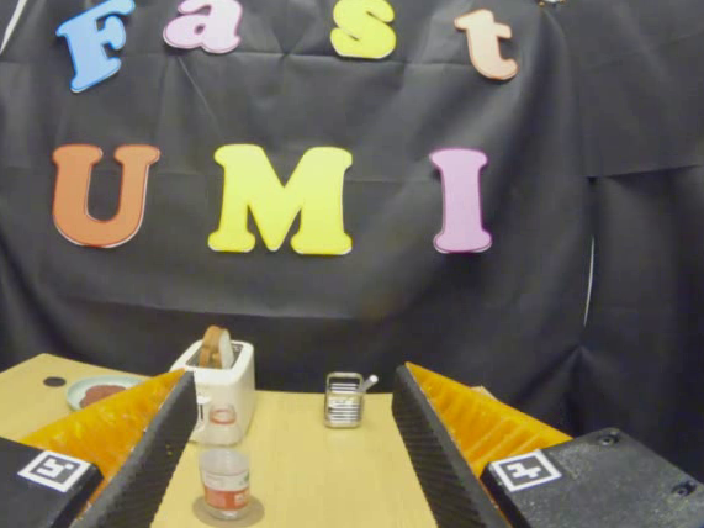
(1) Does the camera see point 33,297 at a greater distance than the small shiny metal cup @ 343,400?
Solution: Yes.
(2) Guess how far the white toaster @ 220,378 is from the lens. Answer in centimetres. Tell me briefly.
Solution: It's about 60.3 cm away.
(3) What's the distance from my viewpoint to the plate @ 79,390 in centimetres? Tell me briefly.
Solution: Maybe 66.0 cm.
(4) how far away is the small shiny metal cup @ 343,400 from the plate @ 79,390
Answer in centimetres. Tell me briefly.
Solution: It comes to 53.6 cm.
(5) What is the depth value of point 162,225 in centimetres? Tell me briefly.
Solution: Estimated at 92.0 cm.
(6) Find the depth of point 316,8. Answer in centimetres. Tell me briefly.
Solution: Roughly 92.5 cm from the viewpoint.
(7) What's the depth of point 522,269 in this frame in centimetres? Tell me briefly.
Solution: I'd estimate 98.4 cm.
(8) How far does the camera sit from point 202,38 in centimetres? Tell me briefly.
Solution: About 91.3 cm.
